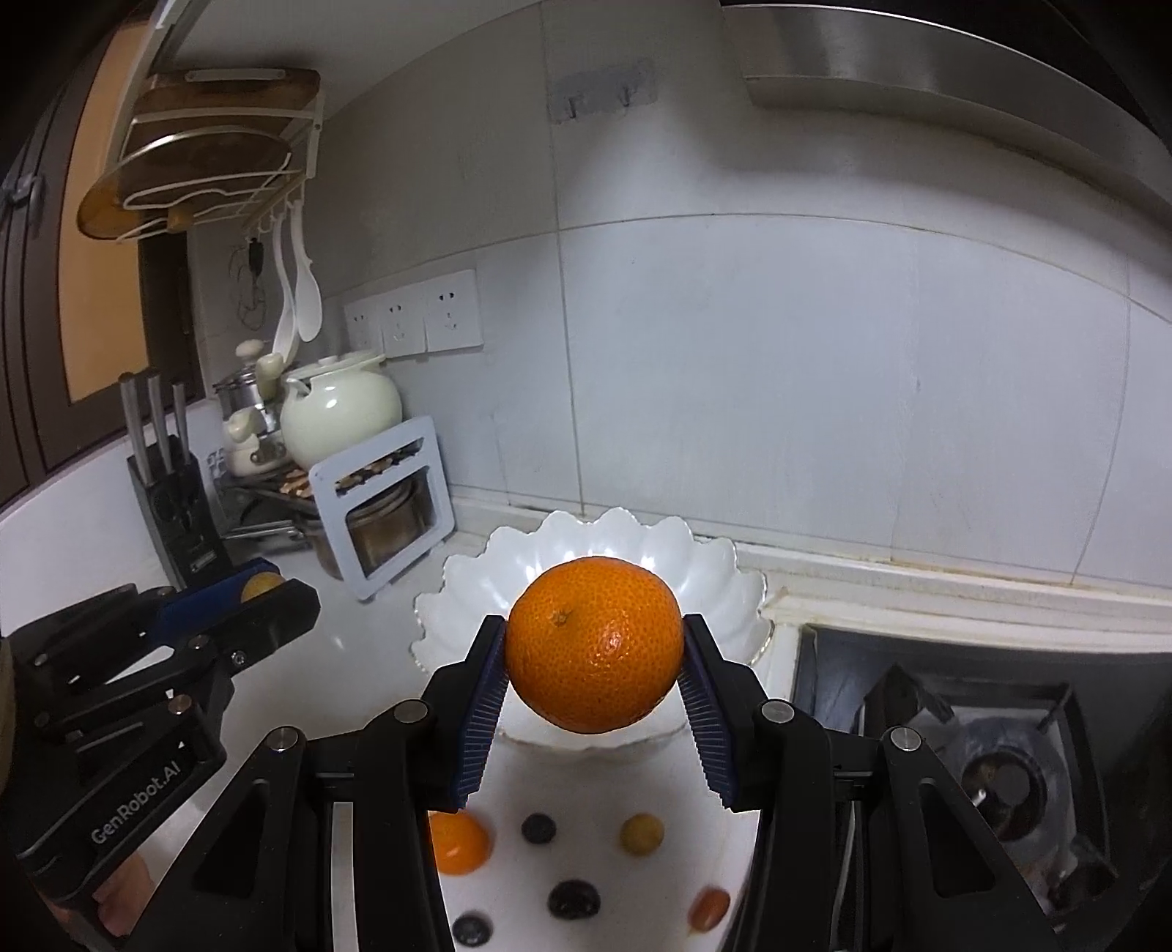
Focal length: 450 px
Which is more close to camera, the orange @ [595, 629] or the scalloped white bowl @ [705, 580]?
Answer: orange
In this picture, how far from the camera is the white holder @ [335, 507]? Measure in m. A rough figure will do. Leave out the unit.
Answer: 0.41
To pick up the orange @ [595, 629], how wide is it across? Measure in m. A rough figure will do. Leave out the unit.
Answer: 0.04
